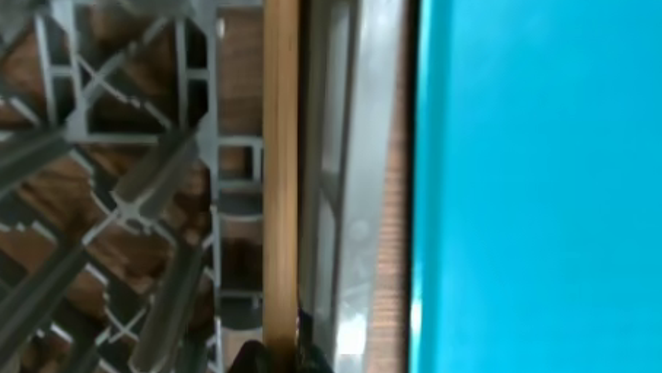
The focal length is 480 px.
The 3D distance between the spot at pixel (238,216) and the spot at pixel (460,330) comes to 13.3 cm.
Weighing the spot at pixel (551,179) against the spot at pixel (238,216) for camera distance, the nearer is the spot at pixel (238,216).
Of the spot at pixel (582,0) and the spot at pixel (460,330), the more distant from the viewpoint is the spot at pixel (460,330).
